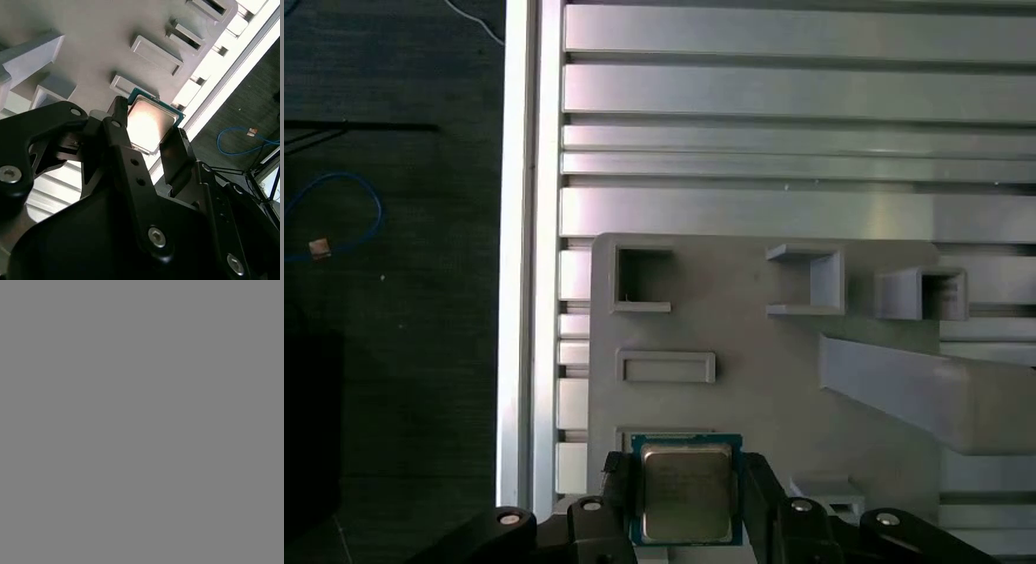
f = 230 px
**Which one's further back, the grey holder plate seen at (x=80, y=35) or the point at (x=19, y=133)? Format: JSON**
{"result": "grey holder plate seen at (x=80, y=35)"}

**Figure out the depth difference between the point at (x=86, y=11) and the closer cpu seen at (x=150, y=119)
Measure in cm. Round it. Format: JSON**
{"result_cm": 8}

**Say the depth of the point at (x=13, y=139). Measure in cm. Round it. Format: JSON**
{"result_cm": 8}

